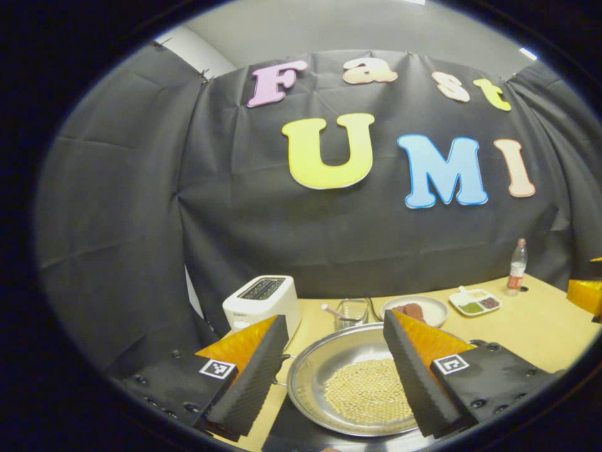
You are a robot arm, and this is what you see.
Operator: depth of the spot at column 414, row 311
A) 968 mm B) 481 mm C) 3917 mm D) 1947 mm
Robot: B
Operator: Depth reading at the spot at column 299, row 179?
A) 6372 mm B) 692 mm C) 3040 mm D) 1451 mm
Robot: B
Operator: the depth at the spot at column 377, row 263?
A) 2768 mm B) 5646 mm C) 665 mm D) 1357 mm
Robot: C
Operator: How much distance separates the camera from the spot at column 433, row 279?
A) 398 mm B) 613 mm
Robot: B
Operator: Depth to the spot at column 345, row 245, please.
A) 682 mm B) 451 mm
Robot: A
Operator: Estimate depth: the spot at column 190, row 186.
A) 520 mm B) 1179 mm C) 783 mm D) 345 mm
Robot: C
